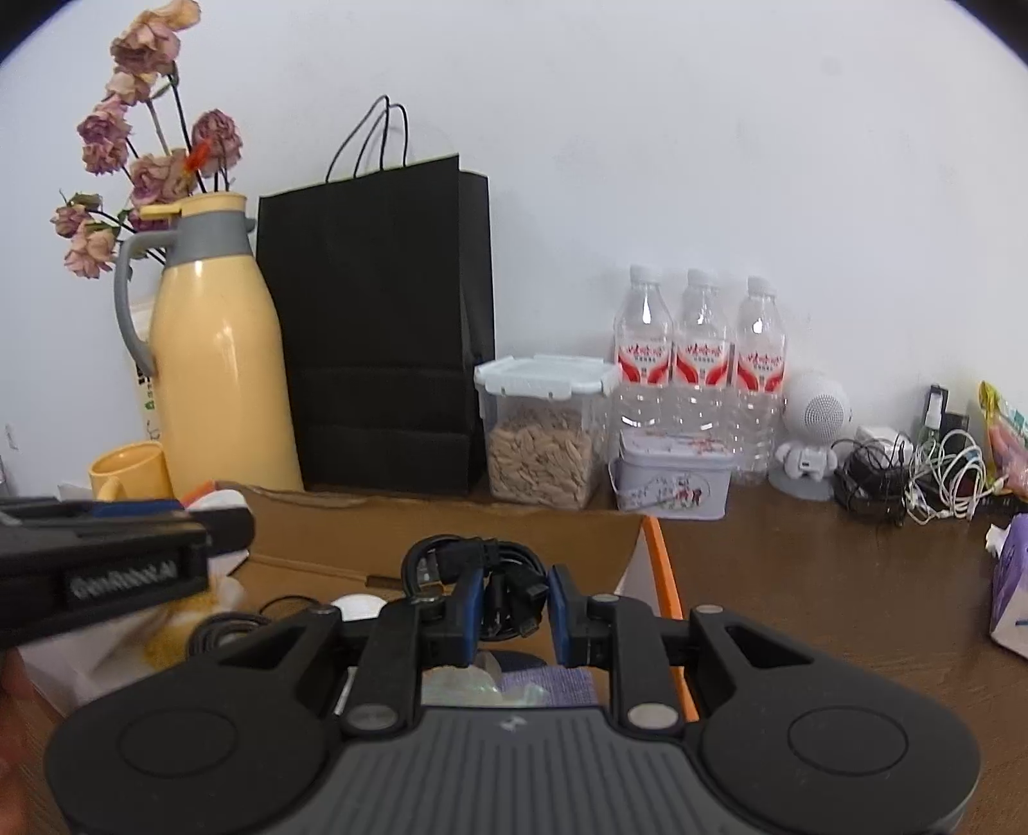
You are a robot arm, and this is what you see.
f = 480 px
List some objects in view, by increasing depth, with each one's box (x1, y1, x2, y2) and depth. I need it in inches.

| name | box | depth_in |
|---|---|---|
| dried pink flower | [191, 109, 243, 176] | 12.4 |
| dried pink flower | [129, 148, 195, 208] | 12.5 |
| orange cardboard box | [234, 488, 682, 663] | 13.0 |
| yellow thermos jug | [114, 192, 302, 497] | 13.3 |
| yellow mug | [89, 441, 174, 501] | 13.8 |
| clear plastic food container | [475, 355, 620, 509] | 16.2 |
| black paper bag | [257, 156, 495, 493] | 16.6 |
| clear plastic bottle | [732, 276, 787, 483] | 17.0 |
| clear plastic bottle | [671, 269, 732, 439] | 17.8 |
| clear plastic bottle | [614, 265, 674, 428] | 18.2 |

